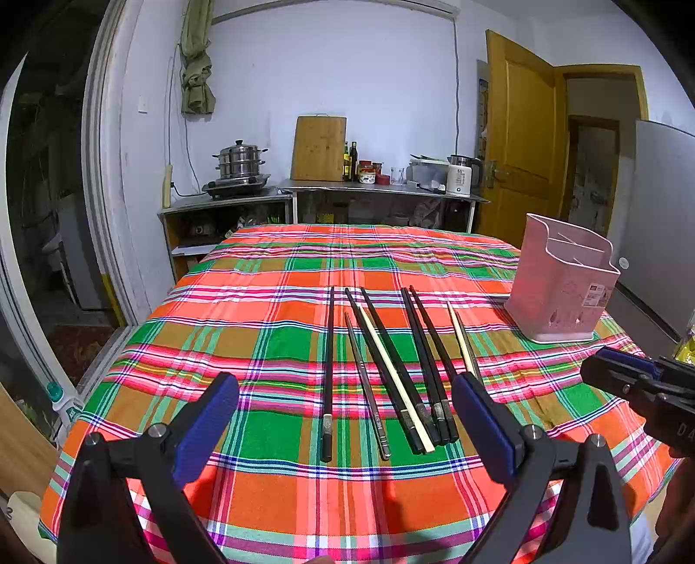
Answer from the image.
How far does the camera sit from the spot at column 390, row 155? 1564 mm.
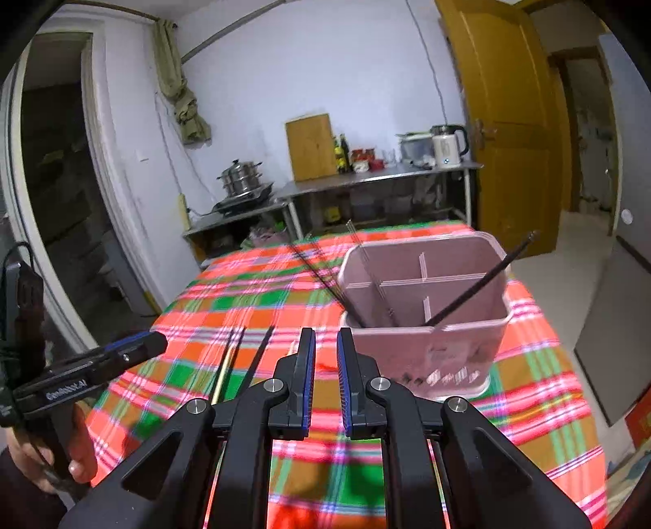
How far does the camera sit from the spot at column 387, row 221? 1560 mm.
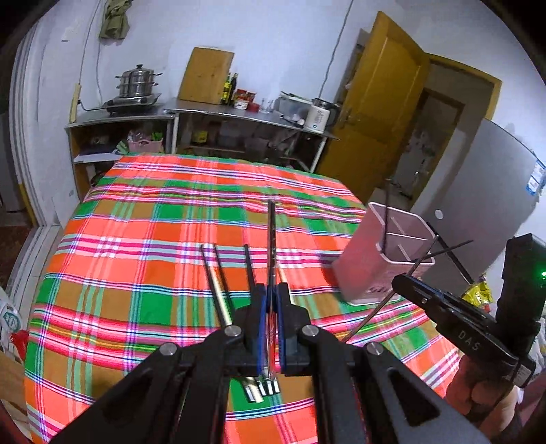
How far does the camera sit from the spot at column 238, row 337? 76 mm.
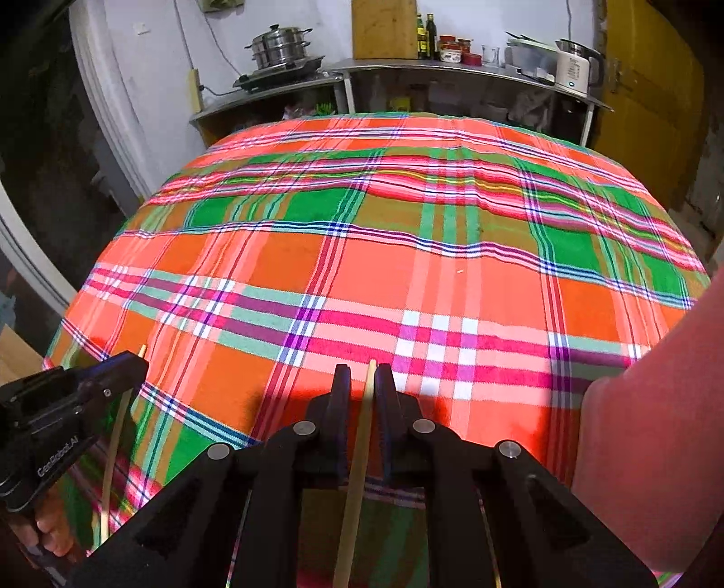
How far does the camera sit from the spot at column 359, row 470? 100 mm.
